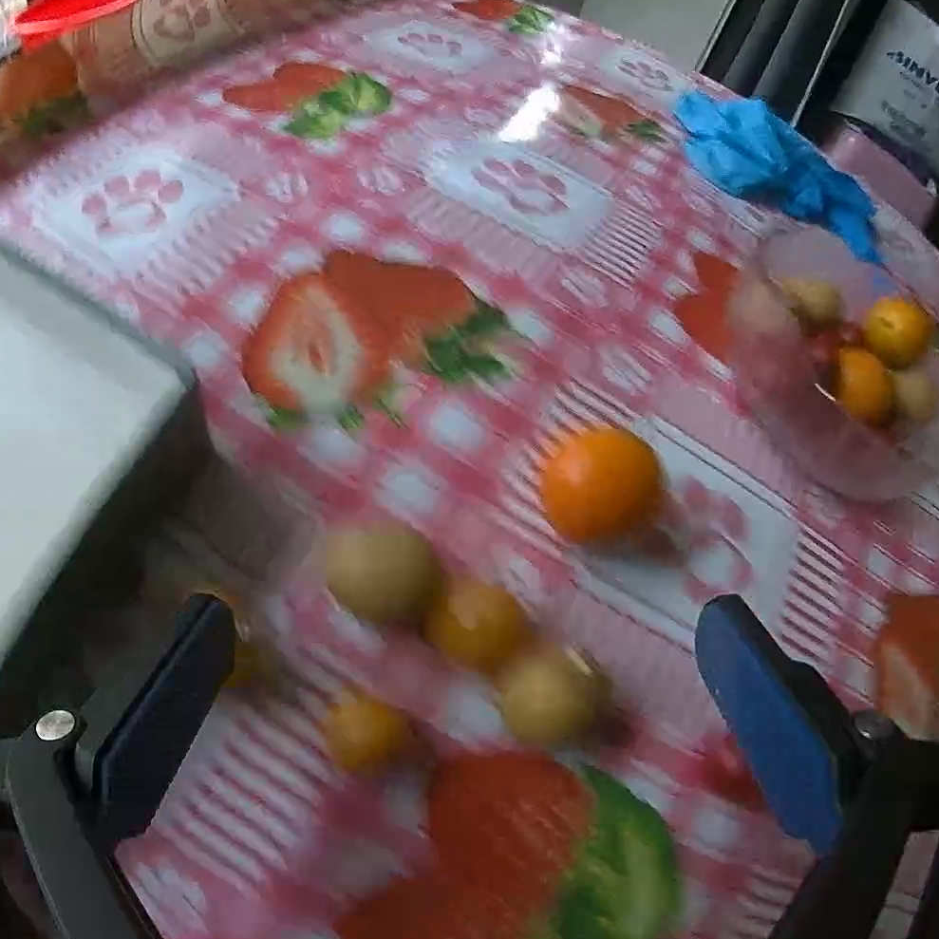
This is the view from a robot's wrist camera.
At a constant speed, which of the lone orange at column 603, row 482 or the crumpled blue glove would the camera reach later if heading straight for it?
the crumpled blue glove

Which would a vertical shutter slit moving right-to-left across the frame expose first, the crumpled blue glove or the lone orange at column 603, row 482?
the crumpled blue glove

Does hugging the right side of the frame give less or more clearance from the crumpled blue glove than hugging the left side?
less

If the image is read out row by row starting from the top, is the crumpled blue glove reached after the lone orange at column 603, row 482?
no

